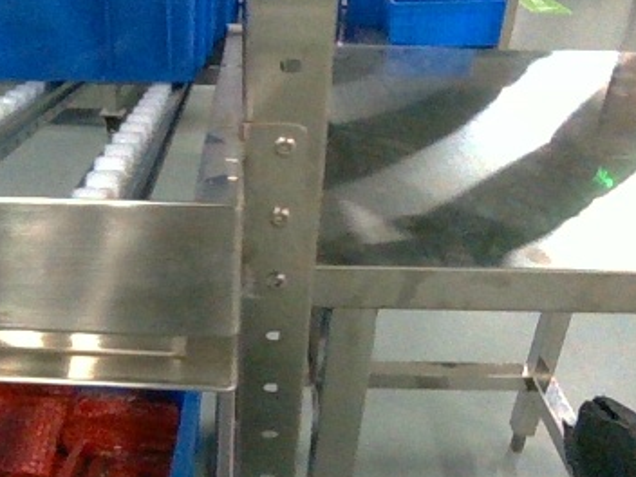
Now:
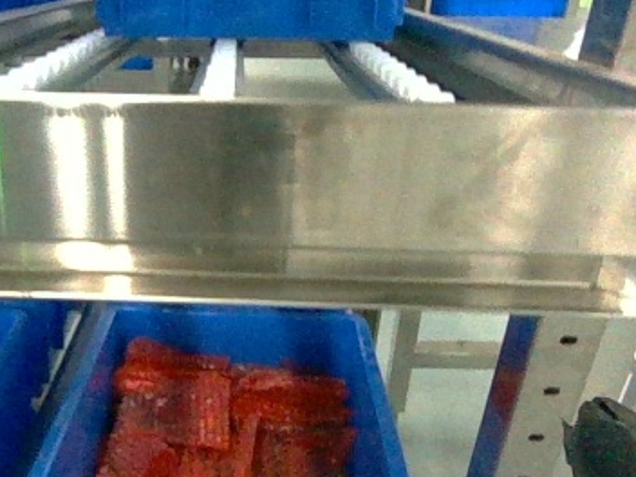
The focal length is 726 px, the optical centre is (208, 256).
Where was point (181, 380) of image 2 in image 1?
[21, 406]
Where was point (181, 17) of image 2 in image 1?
out of view
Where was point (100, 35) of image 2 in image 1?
out of view
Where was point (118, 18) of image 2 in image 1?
out of view
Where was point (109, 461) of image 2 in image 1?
out of view
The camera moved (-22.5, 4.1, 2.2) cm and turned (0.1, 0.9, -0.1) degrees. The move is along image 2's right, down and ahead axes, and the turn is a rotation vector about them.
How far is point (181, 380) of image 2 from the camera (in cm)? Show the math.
Same point in image 1: (21, 406)
Lens distortion: small
Without the rotation = (21, 406) rotated by (-0.1, -0.9, 0.1) degrees = (8, 408)
Parallax in x = 8 − 181 = -173 px
Pixels from centre = 8 − 208 = -200 px
Depth = (focal length × move right − pixels from centre × move ahead) ÷ parallax = (726 × (-22.5) − (-200) × 2.2) ÷ (-173) = (-16335 − (-440)) ÷ (-173) = -15895 ÷ (-173) = 91.9 cm
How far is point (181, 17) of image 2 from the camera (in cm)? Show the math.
Same point in image 1: out of view, so can't triangulate
Depth ≈ 77.6 cm
